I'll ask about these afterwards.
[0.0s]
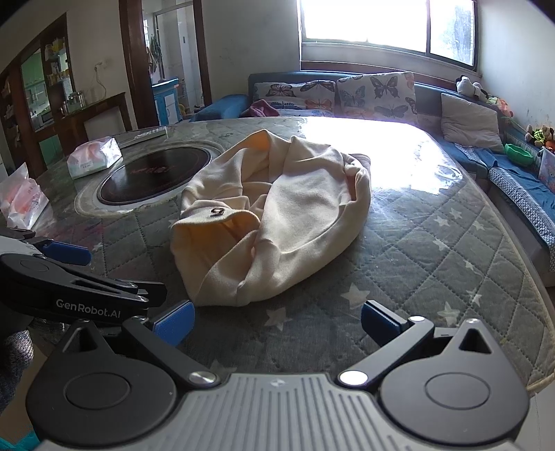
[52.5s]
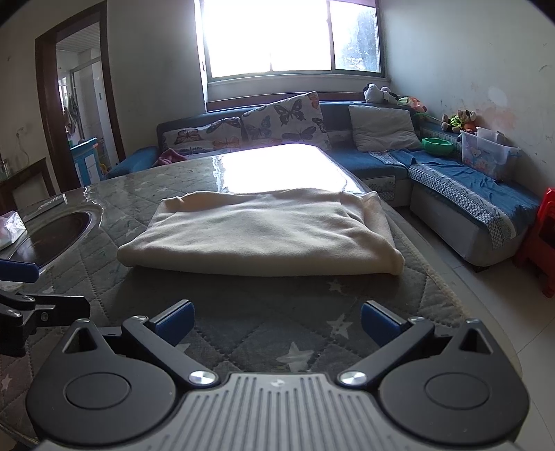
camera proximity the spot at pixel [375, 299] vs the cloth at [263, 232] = spot at pixel [375, 299]
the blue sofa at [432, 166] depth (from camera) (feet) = 5
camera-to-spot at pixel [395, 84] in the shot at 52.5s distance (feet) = 8
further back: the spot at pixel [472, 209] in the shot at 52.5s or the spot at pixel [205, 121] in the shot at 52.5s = spot at pixel [205, 121] in the shot at 52.5s
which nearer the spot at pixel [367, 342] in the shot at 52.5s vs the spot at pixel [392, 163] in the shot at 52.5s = spot at pixel [367, 342] in the shot at 52.5s
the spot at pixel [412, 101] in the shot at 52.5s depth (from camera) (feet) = 7
